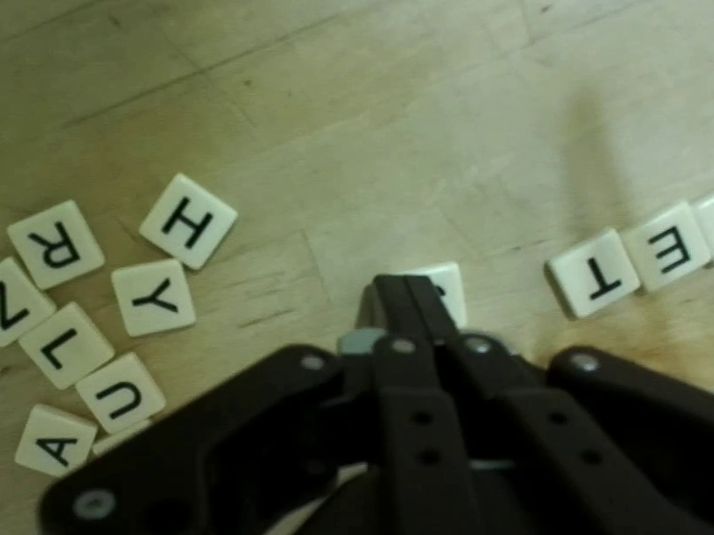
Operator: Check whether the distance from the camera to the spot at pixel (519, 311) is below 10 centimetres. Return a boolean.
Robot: False
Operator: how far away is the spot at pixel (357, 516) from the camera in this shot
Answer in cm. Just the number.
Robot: 9
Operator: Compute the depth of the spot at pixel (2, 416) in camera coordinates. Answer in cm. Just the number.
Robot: 17
